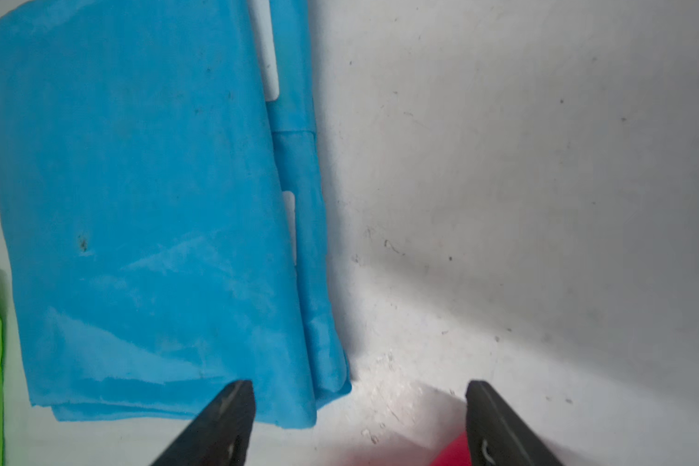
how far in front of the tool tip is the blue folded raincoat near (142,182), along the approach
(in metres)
0.084 m

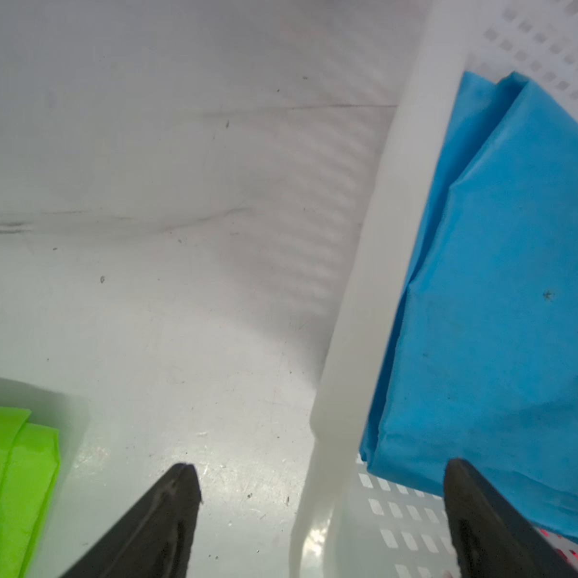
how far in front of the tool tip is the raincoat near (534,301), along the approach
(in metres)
0.113 m

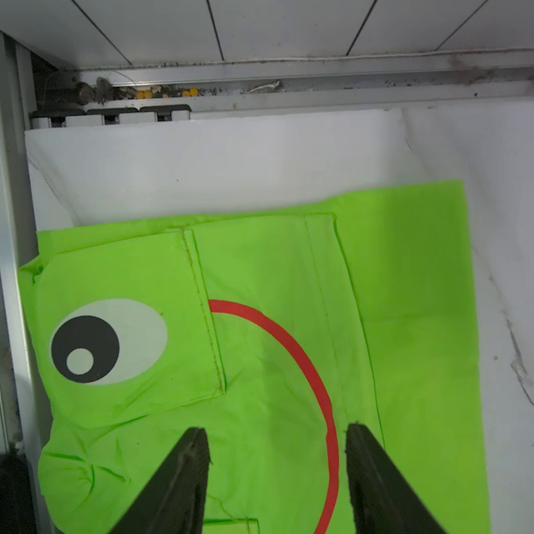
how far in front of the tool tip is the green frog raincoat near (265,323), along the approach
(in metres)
0.068 m

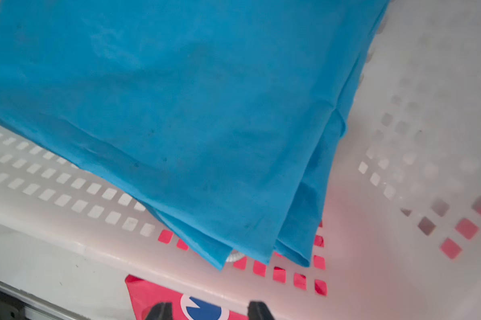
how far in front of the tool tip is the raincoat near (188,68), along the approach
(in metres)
0.090 m

